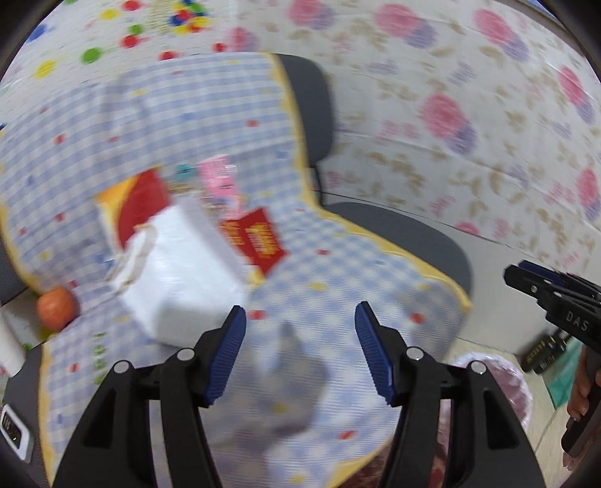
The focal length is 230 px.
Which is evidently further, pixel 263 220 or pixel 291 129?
pixel 291 129

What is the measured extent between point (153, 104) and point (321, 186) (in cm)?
39.1

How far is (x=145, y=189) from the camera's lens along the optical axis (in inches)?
7.38

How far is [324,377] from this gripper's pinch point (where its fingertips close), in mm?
86

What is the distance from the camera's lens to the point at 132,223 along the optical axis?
0.606ft

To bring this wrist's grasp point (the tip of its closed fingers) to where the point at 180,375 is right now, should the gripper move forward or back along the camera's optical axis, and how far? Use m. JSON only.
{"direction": "back", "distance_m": 0.070}

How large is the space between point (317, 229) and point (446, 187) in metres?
0.364

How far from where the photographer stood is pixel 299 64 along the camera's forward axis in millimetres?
376

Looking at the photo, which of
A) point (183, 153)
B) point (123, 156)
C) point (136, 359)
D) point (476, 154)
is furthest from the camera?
point (476, 154)

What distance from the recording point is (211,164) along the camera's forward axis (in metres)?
0.273

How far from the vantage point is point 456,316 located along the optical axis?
23.0 centimetres

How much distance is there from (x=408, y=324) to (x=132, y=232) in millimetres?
301

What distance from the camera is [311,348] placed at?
200 millimetres

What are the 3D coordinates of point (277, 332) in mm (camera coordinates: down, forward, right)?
(77, 215, -22)

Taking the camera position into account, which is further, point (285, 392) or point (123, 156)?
point (123, 156)

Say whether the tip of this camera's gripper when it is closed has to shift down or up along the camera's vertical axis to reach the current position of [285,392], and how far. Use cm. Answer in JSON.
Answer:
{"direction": "down", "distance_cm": 7.7}

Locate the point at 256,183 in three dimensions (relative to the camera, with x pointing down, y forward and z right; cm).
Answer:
(-12.9, 41.0, -8.0)

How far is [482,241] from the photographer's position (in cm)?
48.4

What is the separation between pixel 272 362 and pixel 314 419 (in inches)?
2.46

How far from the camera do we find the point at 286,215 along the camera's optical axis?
447 mm

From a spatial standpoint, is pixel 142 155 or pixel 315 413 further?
pixel 142 155

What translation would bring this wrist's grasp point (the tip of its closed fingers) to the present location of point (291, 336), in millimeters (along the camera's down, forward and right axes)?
(45, 82, -8)

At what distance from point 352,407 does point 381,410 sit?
0.105 feet

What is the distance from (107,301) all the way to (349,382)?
342 mm

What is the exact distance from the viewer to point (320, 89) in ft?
1.351

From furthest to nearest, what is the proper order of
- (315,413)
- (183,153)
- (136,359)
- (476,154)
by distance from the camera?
(476,154) → (183,153) → (136,359) → (315,413)

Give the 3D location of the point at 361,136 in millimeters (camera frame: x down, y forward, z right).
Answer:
(-301, 525, 159)
